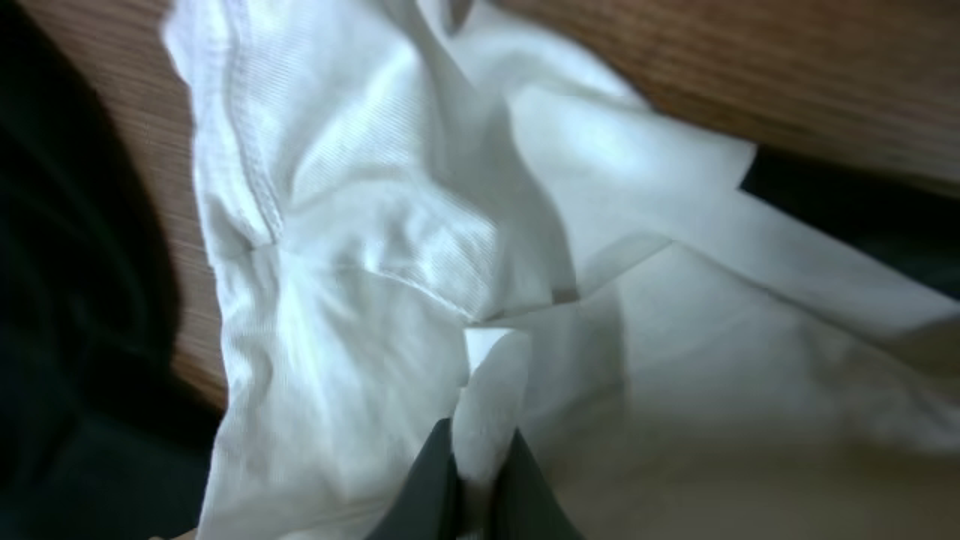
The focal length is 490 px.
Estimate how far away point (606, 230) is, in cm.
12.3
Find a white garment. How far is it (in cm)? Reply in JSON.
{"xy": [452, 188], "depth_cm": 12.1}
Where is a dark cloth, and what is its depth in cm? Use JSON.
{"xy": [108, 428], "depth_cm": 18.0}
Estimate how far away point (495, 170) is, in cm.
12.2
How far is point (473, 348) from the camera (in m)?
0.136
